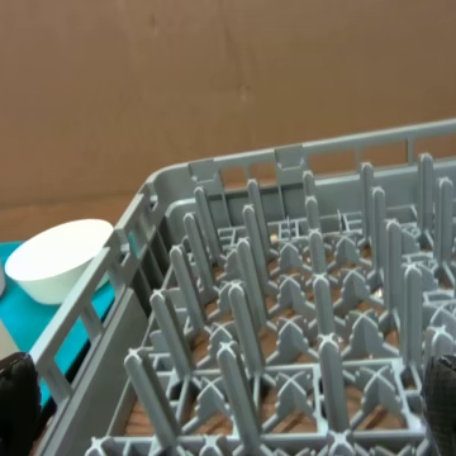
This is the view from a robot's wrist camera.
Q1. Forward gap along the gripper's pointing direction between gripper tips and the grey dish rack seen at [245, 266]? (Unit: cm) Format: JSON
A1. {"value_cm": 19.6}

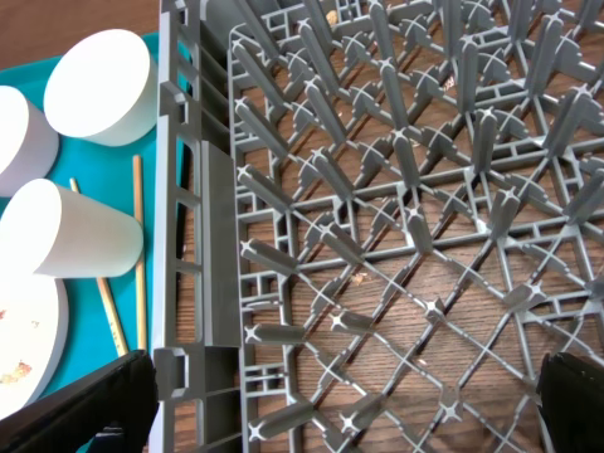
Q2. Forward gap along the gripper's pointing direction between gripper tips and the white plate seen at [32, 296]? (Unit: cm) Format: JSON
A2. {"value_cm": 24.9}

